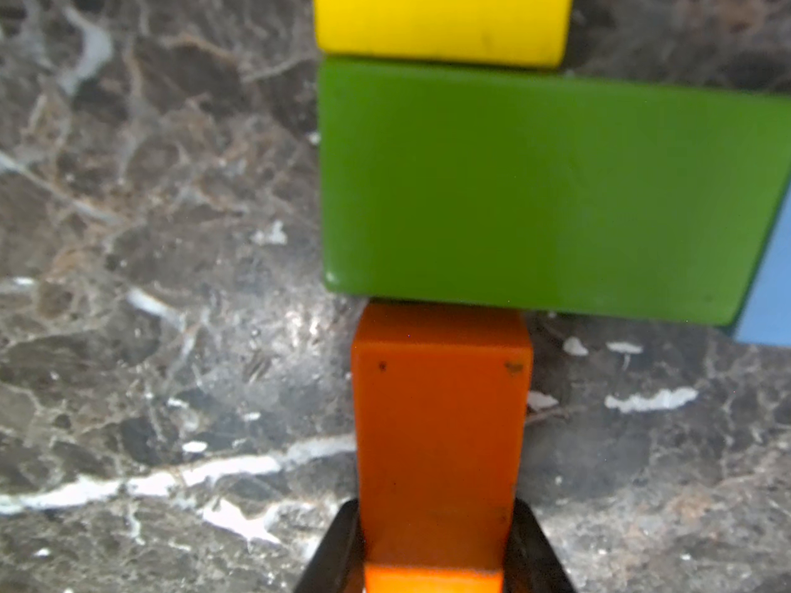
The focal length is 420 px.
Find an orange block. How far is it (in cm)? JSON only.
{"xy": [443, 362], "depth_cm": 6.6}
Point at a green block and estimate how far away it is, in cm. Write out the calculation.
Position in the image: (522, 190)
Opposite edges: (321, 174), (775, 211)
Span in pixels = sqrt((775 - 321)^2 + (211 - 174)^2) = 456 px
Real span: about 5.9 cm
Distance = focal length * real span / span in pixels = 420 * 5.9 / 456 = 5.4 cm
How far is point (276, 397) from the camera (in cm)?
8.8
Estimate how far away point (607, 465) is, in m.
0.092
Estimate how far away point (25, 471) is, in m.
0.099
